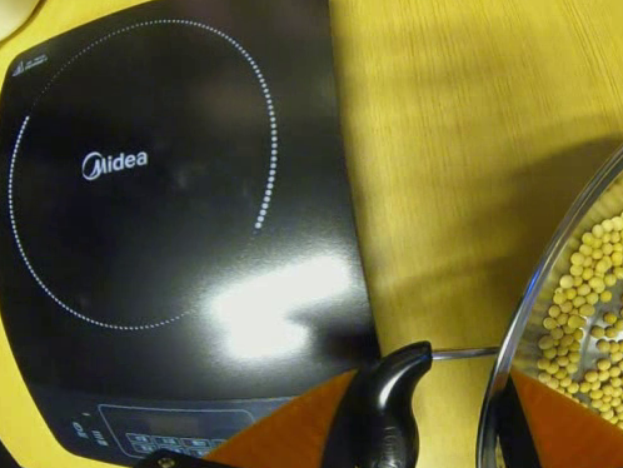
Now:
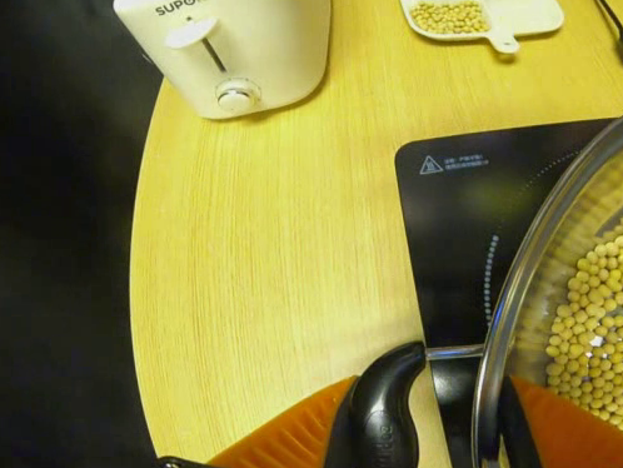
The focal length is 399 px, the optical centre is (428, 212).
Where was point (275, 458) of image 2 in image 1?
on the gripper
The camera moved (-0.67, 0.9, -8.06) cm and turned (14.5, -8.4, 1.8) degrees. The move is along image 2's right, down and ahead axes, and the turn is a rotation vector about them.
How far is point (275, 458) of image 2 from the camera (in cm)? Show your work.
In image 1: it moves with the camera, so can't triangulate
Estimated depth: about 8.2 cm
